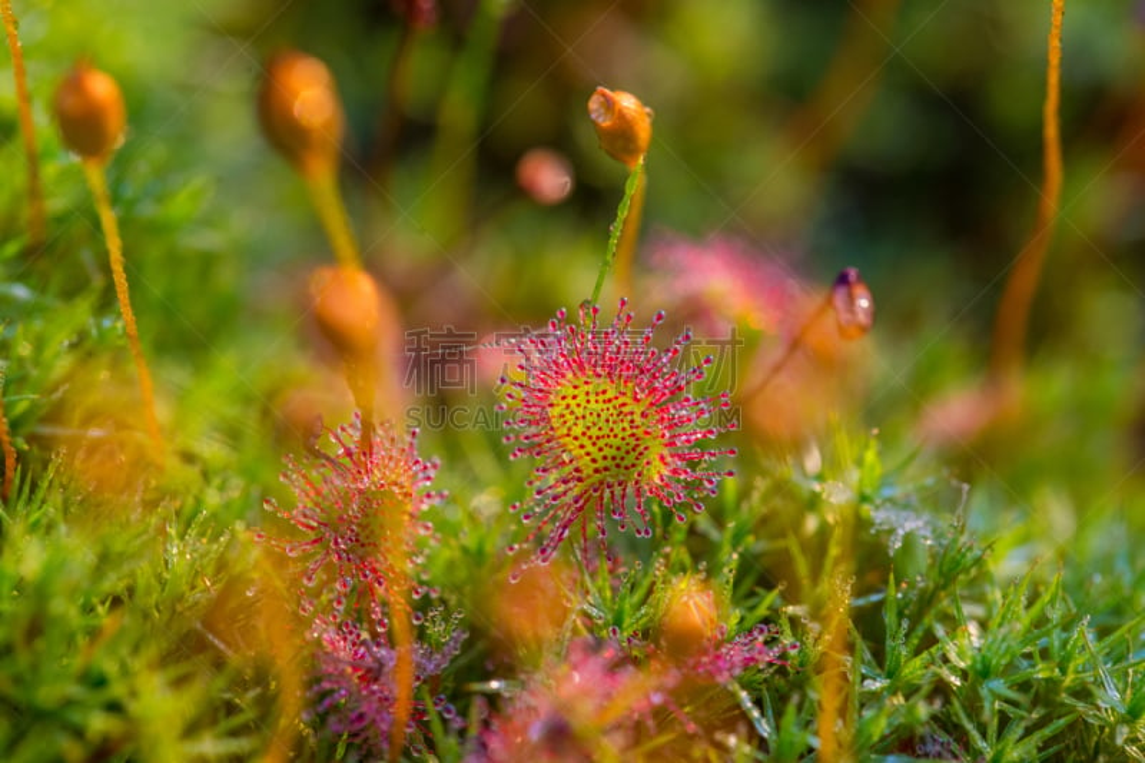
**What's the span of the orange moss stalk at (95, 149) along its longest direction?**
1.5 centimetres

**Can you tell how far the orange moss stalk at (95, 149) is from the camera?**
5.6 centimetres

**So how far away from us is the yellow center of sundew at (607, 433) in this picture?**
5.9 centimetres

